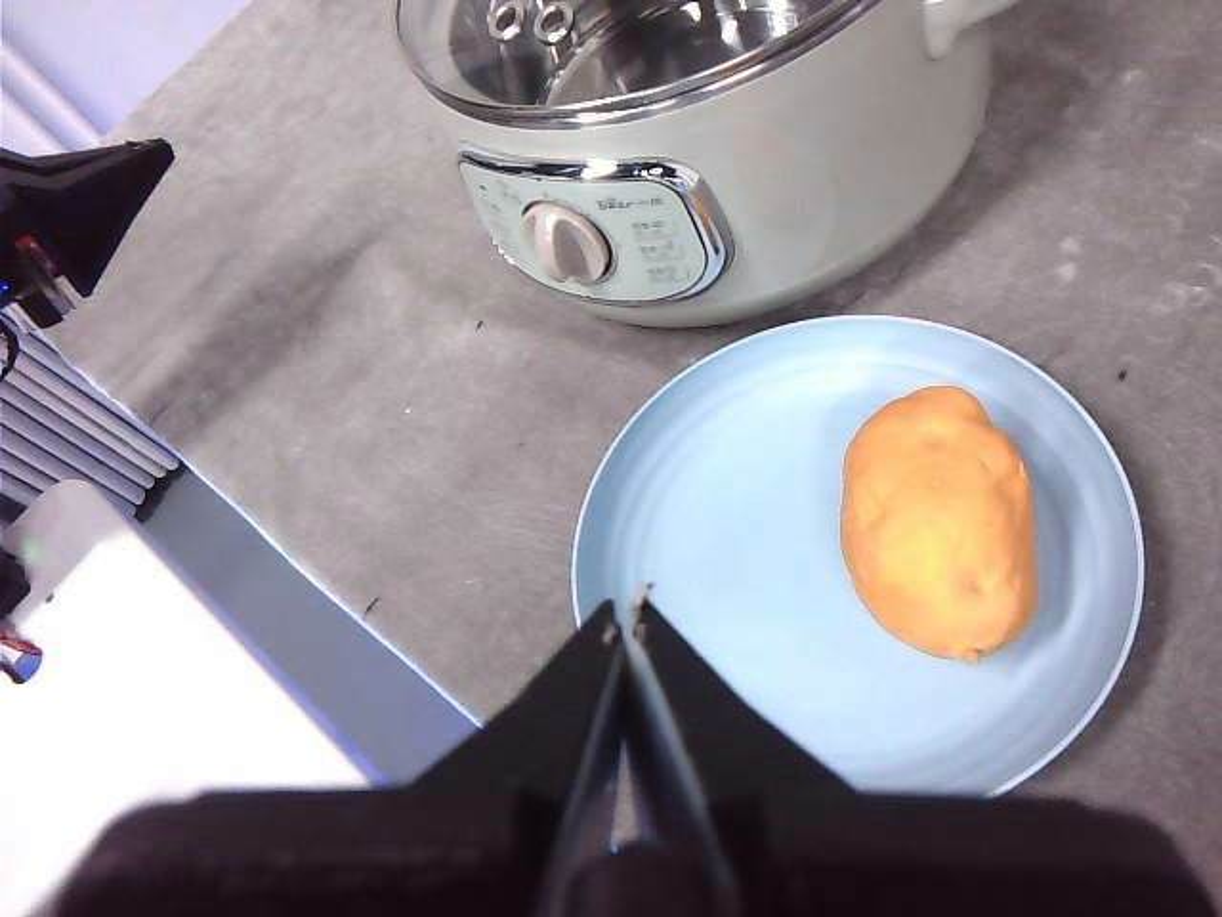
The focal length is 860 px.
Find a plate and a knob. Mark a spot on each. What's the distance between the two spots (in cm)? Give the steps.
Plate: pixel (711, 507), depth ~ 35.9 cm
Knob: pixel (569, 247), depth ~ 34.6 cm
Difference in the image plane ~ 12.0 cm
Depth difference = 35.9 - 34.6 = 1.3 cm
Total distance = sqrt(difference in the image plane**2 + depth difference**2) = sqrt(12.0**2 + 1.3**2) = 12.1 cm
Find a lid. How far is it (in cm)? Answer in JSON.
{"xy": [461, 42], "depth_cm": 39.5}
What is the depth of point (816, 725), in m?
0.303
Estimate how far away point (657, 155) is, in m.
0.309
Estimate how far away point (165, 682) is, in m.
0.407
